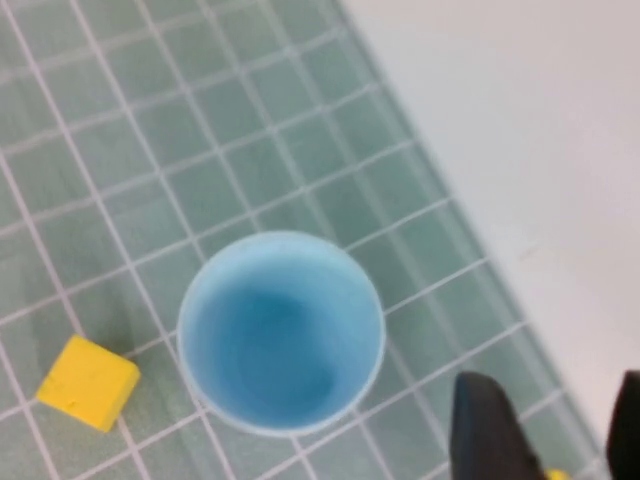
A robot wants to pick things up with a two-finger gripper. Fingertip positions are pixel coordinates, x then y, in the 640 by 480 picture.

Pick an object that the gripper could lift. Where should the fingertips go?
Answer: [[82, 325], [105, 449]]

